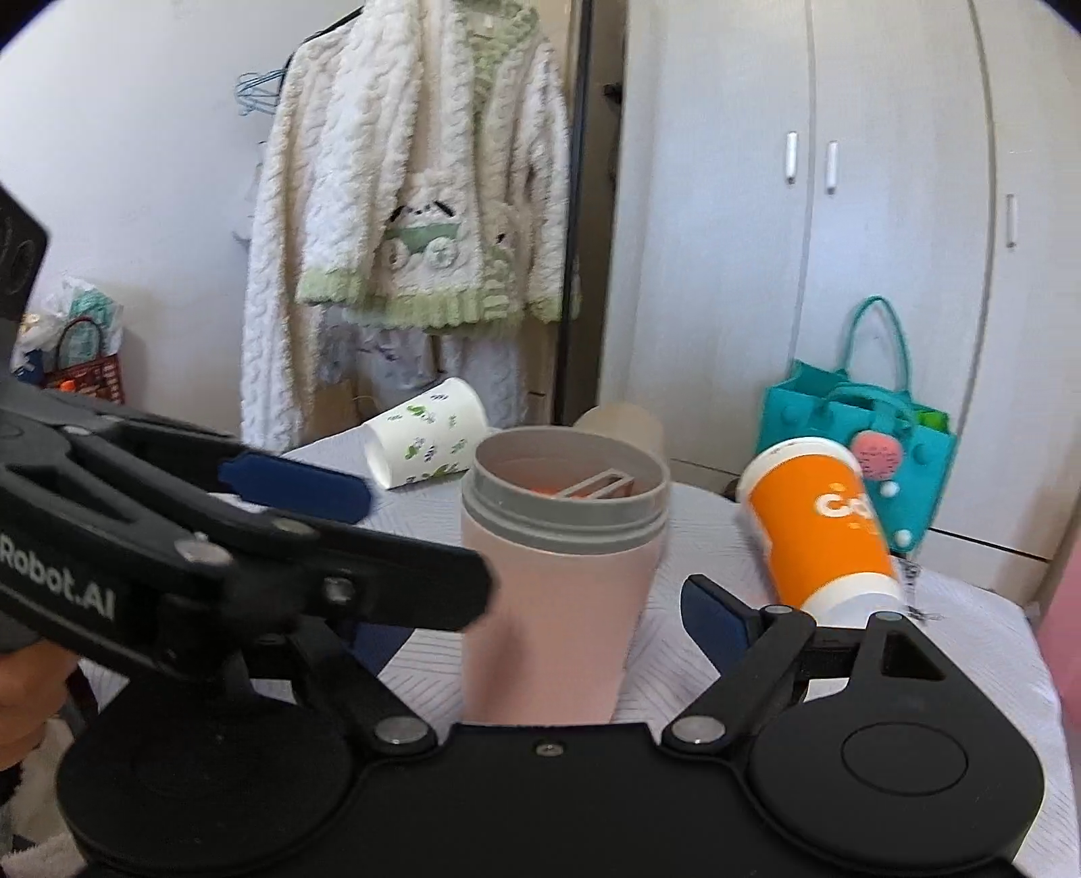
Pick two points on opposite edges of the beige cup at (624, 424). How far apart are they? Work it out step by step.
Actual size ≈ 5.4 cm
Edge pixels: (589, 410), (665, 441)
Apparent size = √((665 − 589)² + (441 − 410)²) = 82 px
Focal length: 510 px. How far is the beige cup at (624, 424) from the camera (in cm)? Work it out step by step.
Depth = focal length × actual size / apparent size = 510 × 5.4 / 82 = 33.6 cm
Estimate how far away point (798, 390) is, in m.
0.69
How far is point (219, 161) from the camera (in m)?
0.94
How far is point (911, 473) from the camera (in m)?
0.56
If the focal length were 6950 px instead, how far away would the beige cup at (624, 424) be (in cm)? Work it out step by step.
Depth = focal length × actual size / apparent size = 6950 × 5.4 / 82 = 457.7 cm
